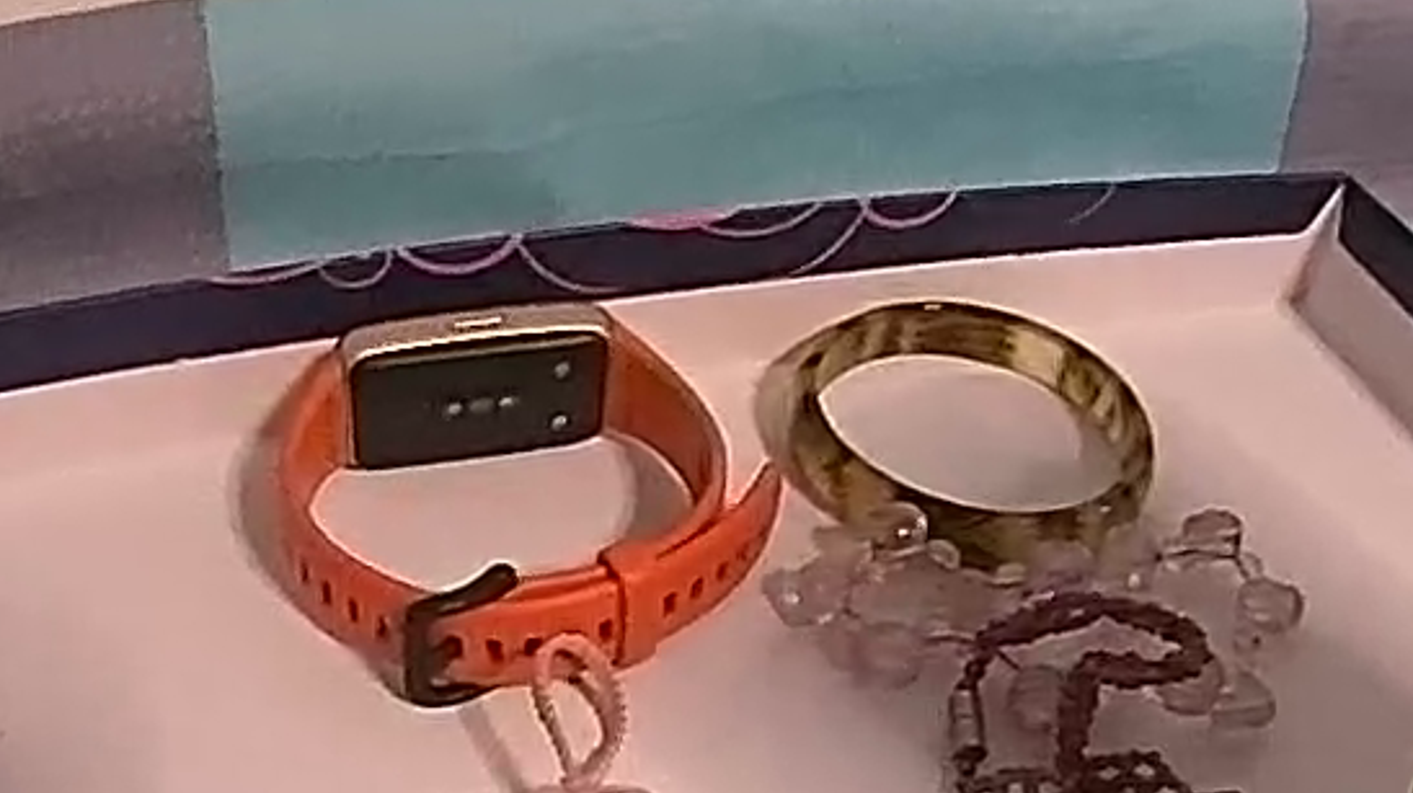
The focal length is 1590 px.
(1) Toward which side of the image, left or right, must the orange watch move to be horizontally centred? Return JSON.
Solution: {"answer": "right"}
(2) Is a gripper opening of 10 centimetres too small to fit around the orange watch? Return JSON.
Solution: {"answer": false}
